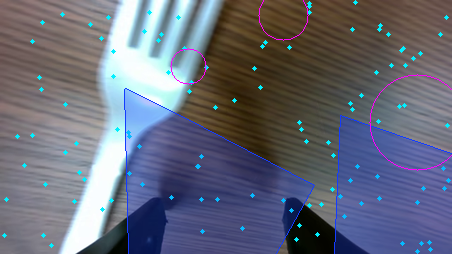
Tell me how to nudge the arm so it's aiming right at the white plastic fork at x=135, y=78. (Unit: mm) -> left: 30 millimeters, up: 53 millimeters
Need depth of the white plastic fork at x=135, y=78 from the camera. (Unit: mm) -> 78 millimeters
